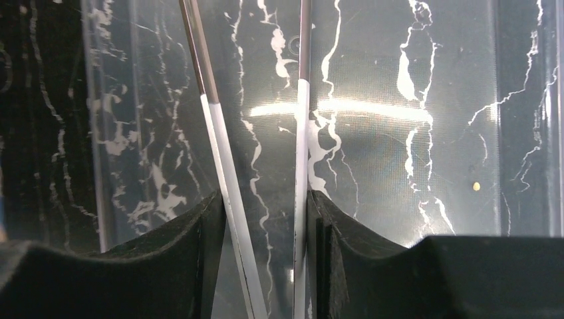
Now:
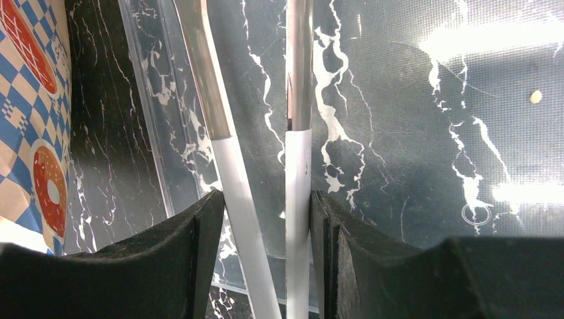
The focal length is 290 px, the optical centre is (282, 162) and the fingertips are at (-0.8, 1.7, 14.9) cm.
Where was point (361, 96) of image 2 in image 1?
[350, 172]
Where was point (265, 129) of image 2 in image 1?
[249, 194]
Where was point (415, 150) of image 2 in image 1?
[391, 221]
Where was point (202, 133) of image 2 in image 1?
[166, 191]
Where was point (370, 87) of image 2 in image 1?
[359, 166]
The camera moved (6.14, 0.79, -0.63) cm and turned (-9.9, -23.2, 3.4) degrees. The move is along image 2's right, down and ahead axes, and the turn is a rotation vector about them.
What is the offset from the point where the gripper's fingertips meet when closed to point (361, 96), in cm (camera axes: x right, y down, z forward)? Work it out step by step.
Match in image 1: (350, 172)
Lens distortion: small
With the camera's turn undone = (350, 172) rotated by (9.9, 23.2, -3.4) degrees = (497, 109)
Parallax in x = 497 − 361 = 136 px
Pixels from centre = 497 − 282 = 215 px
Depth = (focal length × move right − pixels from centre × move ahead) / parallax = (290 × 6.14 − 215 × (-0.63)) / 136 = (1780.6 − (-135.45)) / 136 = 1916.05 / 136 = 14.1 cm
Right of the camera = (x − centre x) × depth / focal length = (361 − 282) × 14.1 / 290 = 3.8 cm
Down from the camera = (y − centre y) × depth / focal length = (96 − 162) × 14.1 / 290 = -3.2 cm
Offset = (right, down, depth) − fingertips = (3.8, -3.2, 14.1) − (-0.8, 1.7, 14.9) = (4.6, -4.9, -0.8) cm
Between the fingers? no
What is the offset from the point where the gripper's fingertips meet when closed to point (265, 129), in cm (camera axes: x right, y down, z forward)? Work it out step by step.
Match in image 1: (249, 194)
Lens distortion: small
With the camera's turn undone = (249, 194) rotated by (9.9, 23.2, -3.4) degrees = (370, 142)
Parallax in x = 370 − 265 = 105 px
Pixels from centre = 370 − 282 = 88 px
Depth = (focal length × move right − pixels from centre × move ahead) / parallax = (290 × 6.14 − 88 × (-0.63)) / 105 = (1780.6 − (-55.44)) / 105 = 1836.04 / 105 = 17.5 cm
Right of the camera = (x − centre x) × depth / focal length = (265 − 282) × 17.5 / 290 = -1.0 cm
Down from the camera = (y − centre y) × depth / focal length = (129 − 162) × 17.5 / 290 = -2.0 cm
Offset = (right, down, depth) − fingertips = (-1.0, -2.0, 17.5) − (-0.8, 1.7, 14.9) = (-0.2, -3.7, 2.6) cm
Between the fingers? no
